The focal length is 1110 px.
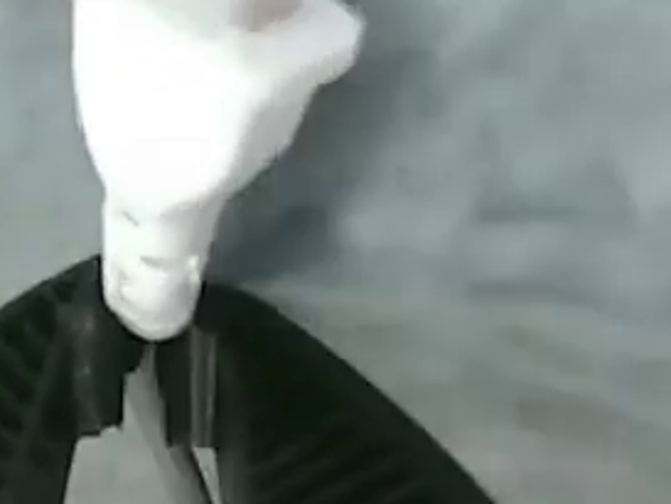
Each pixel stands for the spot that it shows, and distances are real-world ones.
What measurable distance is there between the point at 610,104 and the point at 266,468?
4.3cm

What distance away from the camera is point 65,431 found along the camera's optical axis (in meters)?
0.111

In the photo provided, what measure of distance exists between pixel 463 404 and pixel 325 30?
49mm

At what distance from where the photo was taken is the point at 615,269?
10.3 cm

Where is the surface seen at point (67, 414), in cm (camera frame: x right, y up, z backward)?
(-2.7, -1.6, -11.1)

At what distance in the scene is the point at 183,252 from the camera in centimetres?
10.6

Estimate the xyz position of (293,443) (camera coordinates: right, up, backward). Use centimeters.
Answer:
(-0.4, -1.7, -10.2)

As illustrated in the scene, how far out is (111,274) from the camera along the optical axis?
11.2cm

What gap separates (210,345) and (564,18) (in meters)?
0.049

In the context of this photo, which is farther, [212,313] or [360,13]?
[212,313]

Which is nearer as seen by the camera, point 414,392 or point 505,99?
point 505,99

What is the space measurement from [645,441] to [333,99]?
0.046 metres

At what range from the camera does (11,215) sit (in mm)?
131

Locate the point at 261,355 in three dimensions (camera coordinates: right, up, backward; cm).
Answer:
(-0.7, -1.0, -11.2)

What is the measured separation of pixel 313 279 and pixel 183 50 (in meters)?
0.039

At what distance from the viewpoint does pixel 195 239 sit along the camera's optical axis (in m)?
0.104

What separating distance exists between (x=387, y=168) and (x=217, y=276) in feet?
0.083

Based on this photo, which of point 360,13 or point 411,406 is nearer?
point 360,13

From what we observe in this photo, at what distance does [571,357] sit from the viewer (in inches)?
4.42

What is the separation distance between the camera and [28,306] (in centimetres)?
11.5

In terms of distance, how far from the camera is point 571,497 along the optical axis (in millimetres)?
126
